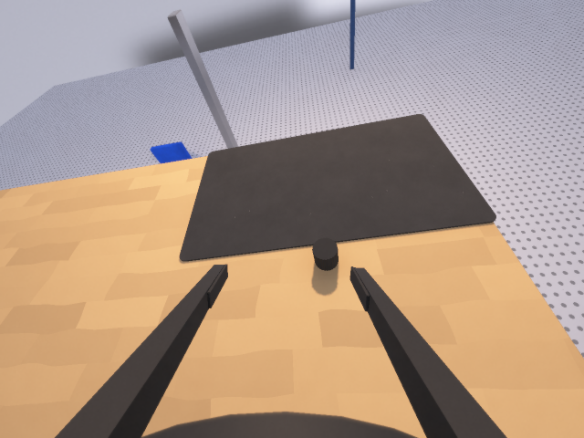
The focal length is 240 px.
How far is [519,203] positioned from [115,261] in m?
1.764

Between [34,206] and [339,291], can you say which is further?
[34,206]

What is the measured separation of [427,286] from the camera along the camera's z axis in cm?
25.2

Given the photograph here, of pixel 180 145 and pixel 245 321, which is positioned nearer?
pixel 245 321

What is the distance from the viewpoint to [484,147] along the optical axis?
5.221 ft

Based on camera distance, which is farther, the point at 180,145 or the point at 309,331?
the point at 180,145

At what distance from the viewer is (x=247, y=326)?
0.261 metres

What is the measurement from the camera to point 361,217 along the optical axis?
1.038 ft

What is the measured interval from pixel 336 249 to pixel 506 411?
0.598 ft

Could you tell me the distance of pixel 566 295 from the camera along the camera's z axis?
1.007 m

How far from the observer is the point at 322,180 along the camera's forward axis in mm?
371

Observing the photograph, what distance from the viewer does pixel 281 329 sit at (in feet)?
0.827

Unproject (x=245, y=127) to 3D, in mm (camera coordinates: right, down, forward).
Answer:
(-435, -866, 2290)

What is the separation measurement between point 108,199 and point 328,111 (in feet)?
6.873

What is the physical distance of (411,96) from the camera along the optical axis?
2.108 m

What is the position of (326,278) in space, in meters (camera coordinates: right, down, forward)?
(0.039, 0.068, 0.277)

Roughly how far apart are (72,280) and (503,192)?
182.0 centimetres
